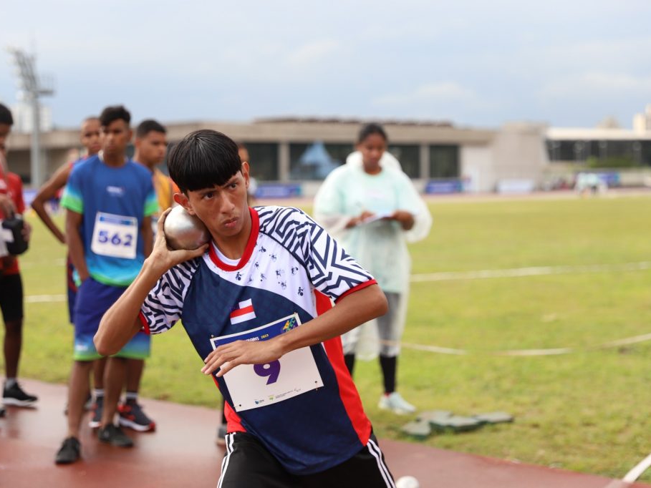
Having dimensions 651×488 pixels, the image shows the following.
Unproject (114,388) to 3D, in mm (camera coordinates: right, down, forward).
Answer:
(-1433, 979, 5483)

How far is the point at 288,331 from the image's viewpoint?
2.58m

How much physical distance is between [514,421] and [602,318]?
455cm

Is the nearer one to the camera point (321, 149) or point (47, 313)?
point (47, 313)

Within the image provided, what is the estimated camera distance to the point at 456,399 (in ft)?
21.8

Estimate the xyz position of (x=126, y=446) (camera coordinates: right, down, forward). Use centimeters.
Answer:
(-135, 137, 547)

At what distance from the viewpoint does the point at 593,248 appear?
18.7 meters

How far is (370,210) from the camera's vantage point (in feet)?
20.6

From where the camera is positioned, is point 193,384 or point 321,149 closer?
point 193,384

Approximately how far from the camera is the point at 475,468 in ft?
16.2

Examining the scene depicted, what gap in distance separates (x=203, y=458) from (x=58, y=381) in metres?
2.79

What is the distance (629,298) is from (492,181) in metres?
69.7

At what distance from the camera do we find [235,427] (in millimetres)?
2854

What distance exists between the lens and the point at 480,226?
26970 millimetres

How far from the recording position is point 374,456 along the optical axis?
2780 millimetres

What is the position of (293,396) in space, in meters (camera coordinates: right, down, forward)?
(-0.11, 0.52, 2.74)

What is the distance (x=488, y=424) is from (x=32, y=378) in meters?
4.24

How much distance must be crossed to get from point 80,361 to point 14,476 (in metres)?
0.79

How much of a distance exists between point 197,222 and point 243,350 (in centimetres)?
46

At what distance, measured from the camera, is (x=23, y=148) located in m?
78.8

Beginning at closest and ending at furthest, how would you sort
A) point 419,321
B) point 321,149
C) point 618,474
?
point 618,474, point 419,321, point 321,149

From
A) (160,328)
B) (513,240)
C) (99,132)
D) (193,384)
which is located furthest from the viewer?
(513,240)

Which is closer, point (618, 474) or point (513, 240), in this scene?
point (618, 474)
